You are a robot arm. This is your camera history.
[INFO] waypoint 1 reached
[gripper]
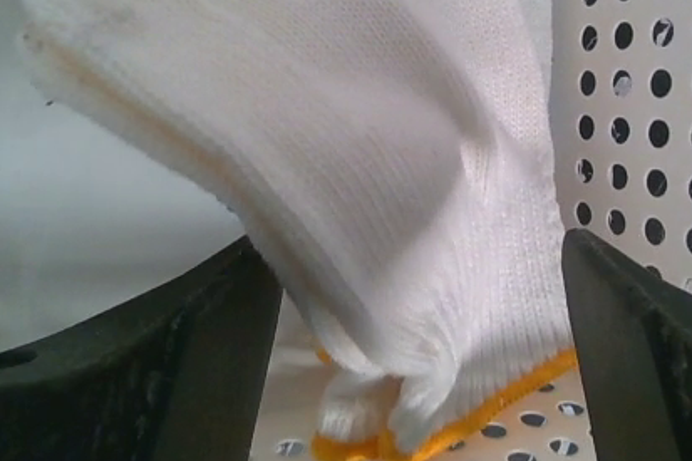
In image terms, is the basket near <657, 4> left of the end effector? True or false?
false
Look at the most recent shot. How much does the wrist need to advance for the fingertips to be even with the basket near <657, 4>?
7.9 cm
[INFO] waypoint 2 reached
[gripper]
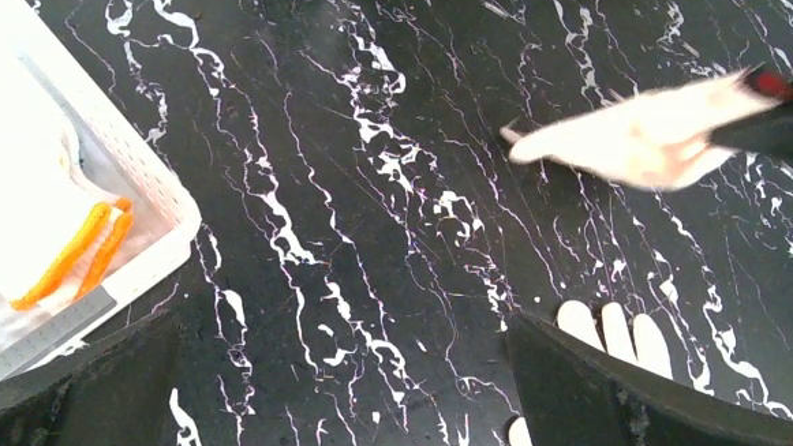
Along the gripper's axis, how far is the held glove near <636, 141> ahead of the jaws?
19.0 cm
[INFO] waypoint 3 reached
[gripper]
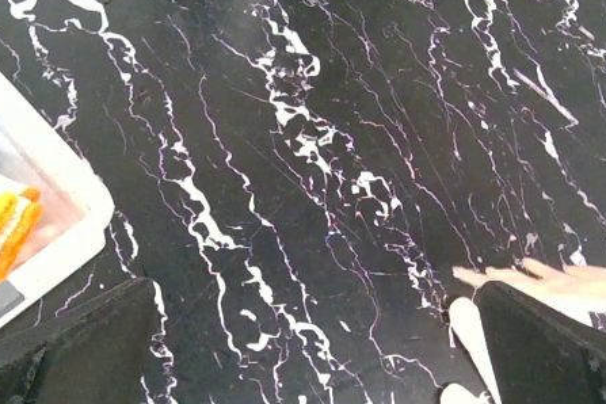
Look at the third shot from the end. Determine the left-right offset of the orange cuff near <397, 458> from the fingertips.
0.6 cm left
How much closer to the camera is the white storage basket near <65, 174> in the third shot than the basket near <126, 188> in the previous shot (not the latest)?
8.0 cm
